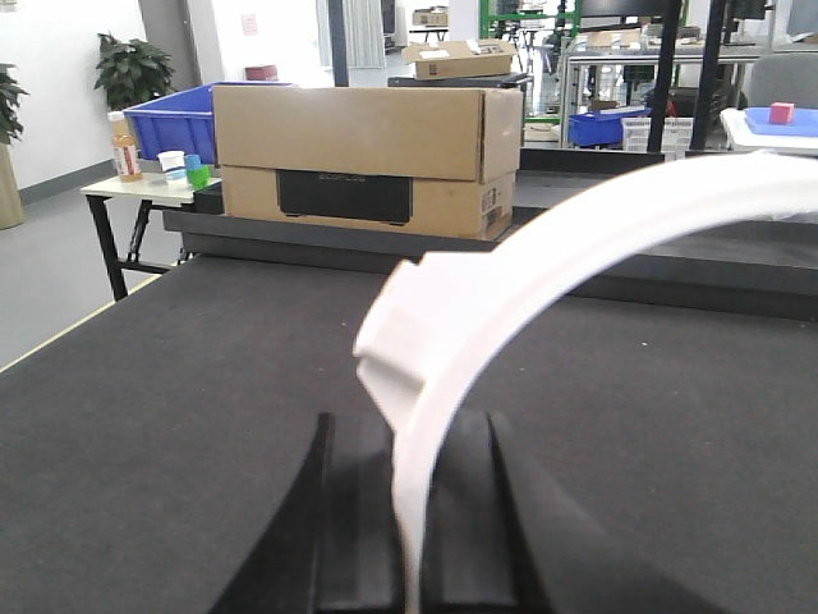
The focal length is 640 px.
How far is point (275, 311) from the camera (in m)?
0.935
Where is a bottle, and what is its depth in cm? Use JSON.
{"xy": [123, 143], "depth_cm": 171.7}
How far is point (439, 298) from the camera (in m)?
0.098
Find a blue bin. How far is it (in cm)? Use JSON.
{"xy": [171, 122], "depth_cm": 174.4}
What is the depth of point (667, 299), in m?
0.878
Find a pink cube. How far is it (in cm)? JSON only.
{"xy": [782, 111], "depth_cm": 189.8}
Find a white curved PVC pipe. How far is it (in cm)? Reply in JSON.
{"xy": [447, 312], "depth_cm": 9.4}
